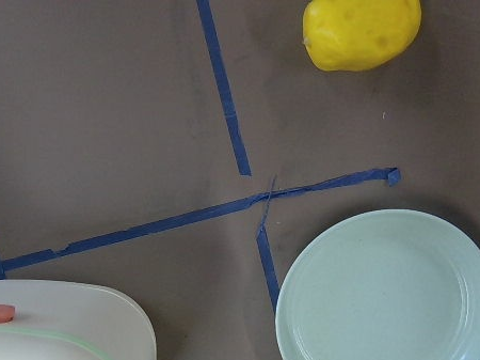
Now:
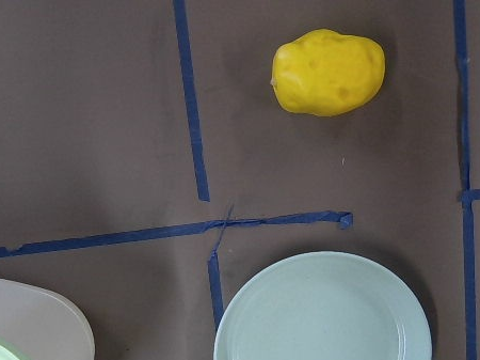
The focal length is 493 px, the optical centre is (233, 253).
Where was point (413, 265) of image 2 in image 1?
[467, 213]
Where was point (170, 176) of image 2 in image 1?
[208, 155]
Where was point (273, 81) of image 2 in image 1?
[306, 40]
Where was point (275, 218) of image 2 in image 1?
[320, 183]
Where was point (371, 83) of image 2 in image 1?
[409, 28]
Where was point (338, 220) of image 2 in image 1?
[385, 177]
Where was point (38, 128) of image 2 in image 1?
[69, 123]
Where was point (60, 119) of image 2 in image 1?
[89, 111]
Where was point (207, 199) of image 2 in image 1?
[248, 173]
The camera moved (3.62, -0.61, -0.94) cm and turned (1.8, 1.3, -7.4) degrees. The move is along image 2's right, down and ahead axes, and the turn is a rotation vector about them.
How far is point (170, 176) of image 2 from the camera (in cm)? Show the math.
Match in image 1: (208, 155)
Lens distortion: small
Corrected for the turn = (208, 155) rotated by (-1.8, -1.3, 7.4) degrees = (209, 168)
Parallax in x = 209 - 170 = 39 px
Pixels from centre = 209 - 233 = -24 px
Depth = (focal length * move right - pixels from centre * move ahead) / parallax = (493 * 3.62 - (-24) * (-0.94)) / 39 = (1784.66 - 22.56) / 39 = 1762.1 / 39 = 45.2 cm
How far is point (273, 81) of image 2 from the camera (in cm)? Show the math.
Match in image 1: (306, 40)
Lens distortion: small
Corrected for the turn = (306, 40) rotated by (-1.8, -1.3, 7.4) degrees = (319, 69)
Parallax in x = 319 - 273 = 46 px
Pixels from centre = 319 - 233 = 86 px
Depth = (focal length * move right - pixels from centre * move ahead) / parallax = (493 * 3.62 - 86 * (-0.94)) / 46 = (1784.66 - (-80.84)) / 46 = 1865.5 / 46 = 40.6 cm
